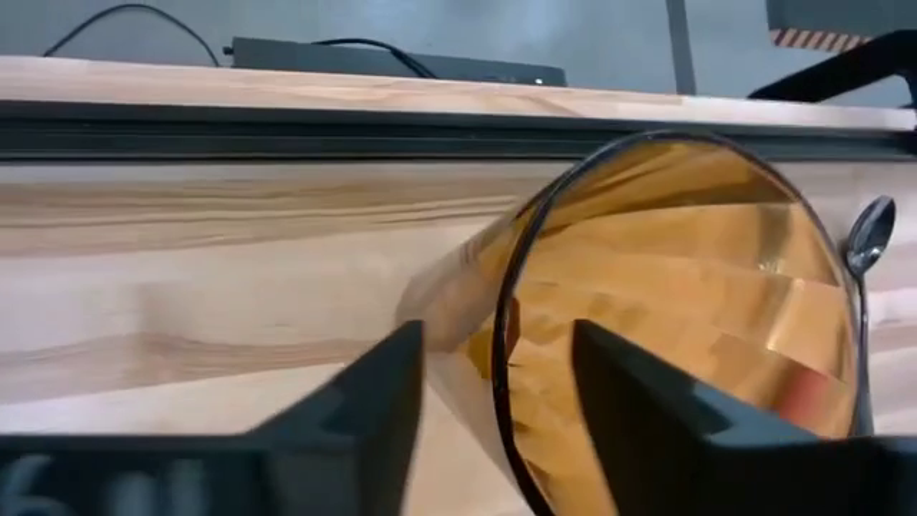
Question: left/right distance from the fingertips to the dark spoon near 870,231
Measure in centimeters. Use signs: + is right.
Answer: +28.2

Question: How far to go forward till I'm level with the dark spoon near 870,231, in centimeters?
Answer: 22.0

